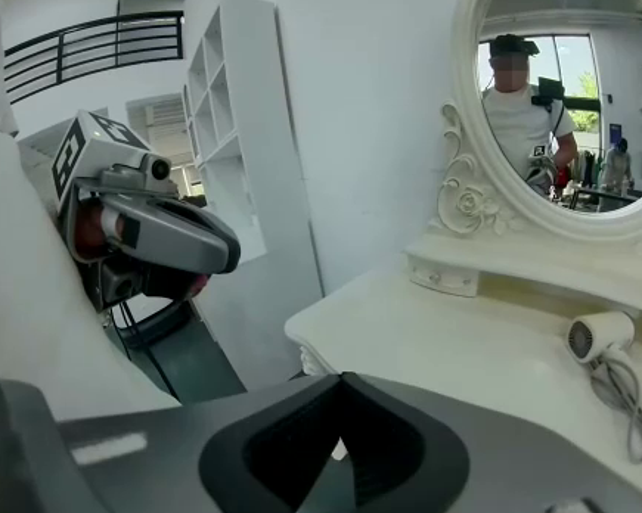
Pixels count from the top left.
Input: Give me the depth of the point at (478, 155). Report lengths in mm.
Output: 397
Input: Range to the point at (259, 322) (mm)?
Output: 1043
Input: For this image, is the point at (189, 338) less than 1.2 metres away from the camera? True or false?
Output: false
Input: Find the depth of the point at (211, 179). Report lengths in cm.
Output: 138.6
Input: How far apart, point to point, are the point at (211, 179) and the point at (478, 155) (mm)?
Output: 1477
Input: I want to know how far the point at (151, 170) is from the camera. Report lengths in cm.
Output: 16.6
